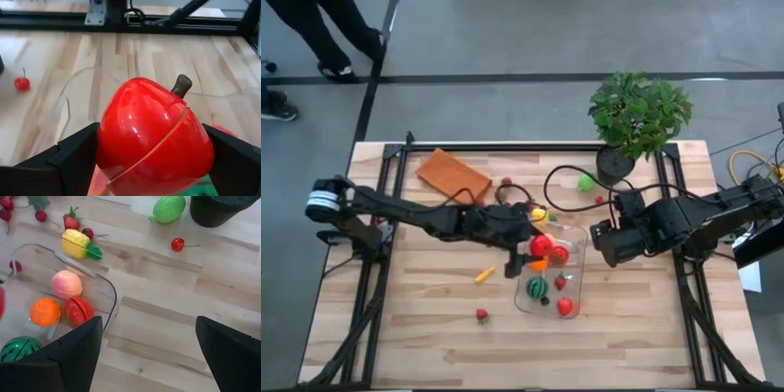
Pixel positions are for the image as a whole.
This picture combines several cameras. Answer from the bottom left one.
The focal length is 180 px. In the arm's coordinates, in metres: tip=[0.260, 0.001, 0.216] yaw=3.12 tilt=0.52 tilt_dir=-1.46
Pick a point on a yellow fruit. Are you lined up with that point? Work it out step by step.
Yellow fruit: at (75, 243)
Spot straight below the gripper: (151, 321)
Offset right in the picture ≈ -0.137 m
Offset up in the picture ≈ 0.141 m
Picture right, in the arm's axes = (cos(yaw), sin(yaw)) = (cos(3.12), sin(3.12)) = (-1.000, 0.022)
Picture up, in the arm's axes = (-sin(yaw), cos(yaw)) = (-0.022, -1.000)
Move = offset right · picture right + offset up · picture up = -0.137 · (-1.000, 0.022) + 0.141 · (-0.022, -1.000) = (0.134, -0.144) m
New position = tip + move = (0.260, 0.001) + (0.134, -0.144) = (0.394, -0.143) m
Length of the move = √(0.134² + (-0.144)²) = 0.197 m
Lined up (within 0.02 m)? 0.197 ≥ 0.02, so no
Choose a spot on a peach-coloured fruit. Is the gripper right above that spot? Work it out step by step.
Peach-coloured fruit: at (66, 284)
Spot straight below the gripper: (151, 321)
Offset right in the picture ≈ -0.146 m
Offset up in the picture ≈ 0.062 m
Picture right, in the arm's axes = (cos(yaw), sin(yaw)) = (cos(3.12), sin(3.12)) = (-1.000, 0.022)
Picture up, in the arm's axes = (-sin(yaw), cos(yaw)) = (-0.022, -1.000)
Move = offset right · picture right + offset up · picture up = -0.146 · (-1.000, 0.022) + 0.062 · (-0.022, -1.000) = (0.145, -0.065) m
New position = tip + move = (0.260, 0.001) + (0.145, -0.065) = (0.405, -0.064) m
Length of the move = √(0.145² + (-0.065)²) = 0.159 m
Lined up (within 0.02 m)? 0.159 ≥ 0.02, so no
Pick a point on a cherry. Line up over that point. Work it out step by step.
Cherry: at (177, 244)
Spot straight below the gripper: (151, 321)
Offset right in the picture ≈ 0.051 m
Offset up in the picture ≈ 0.146 m
Picture right, in the arm's axes = (cos(yaw), sin(yaw)) = (cos(3.12), sin(3.12)) = (-1.000, 0.022)
Picture up, in the arm's axes = (-sin(yaw), cos(yaw)) = (-0.022, -1.000)
Move = offset right · picture right + offset up · picture up = 0.051 · (-1.000, 0.022) + 0.146 · (-0.022, -1.000) = (-0.054, -0.145) m
New position = tip + move = (0.260, 0.001) + (-0.054, -0.145) = (0.206, -0.144) m
Length of the move = √((-0.054)² + (-0.145)²) = 0.155 m
Lined up already (within 0.02 m)? 0.155 ≥ 0.02, so no
